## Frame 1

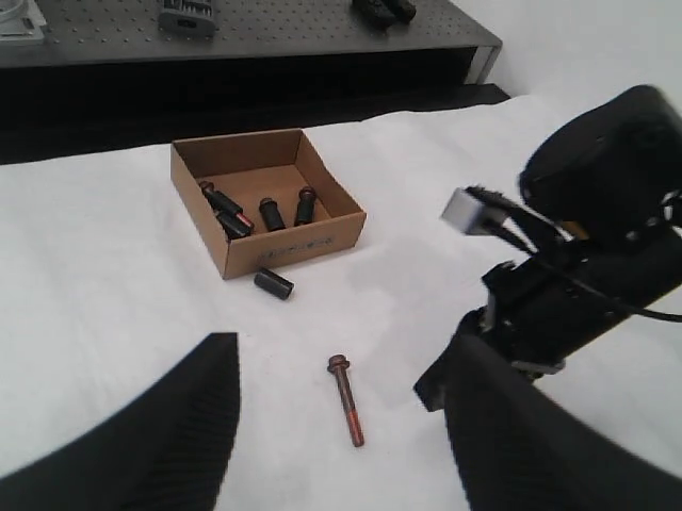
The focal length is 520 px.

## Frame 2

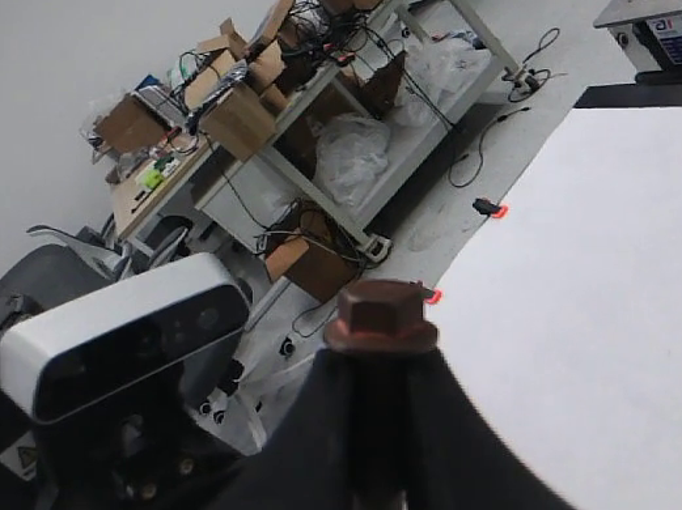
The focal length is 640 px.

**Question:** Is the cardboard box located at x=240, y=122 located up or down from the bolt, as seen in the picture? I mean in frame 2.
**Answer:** Up

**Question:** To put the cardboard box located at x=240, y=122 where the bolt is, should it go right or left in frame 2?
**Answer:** Right

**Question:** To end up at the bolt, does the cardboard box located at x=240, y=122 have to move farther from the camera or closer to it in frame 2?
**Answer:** Closer

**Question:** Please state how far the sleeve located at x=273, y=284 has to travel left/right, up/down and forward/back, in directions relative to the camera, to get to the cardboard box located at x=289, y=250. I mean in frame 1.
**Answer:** 12 millimetres right, then 30 millimetres up, then 21 millimetres forward

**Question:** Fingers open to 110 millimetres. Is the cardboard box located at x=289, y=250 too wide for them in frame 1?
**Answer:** Yes

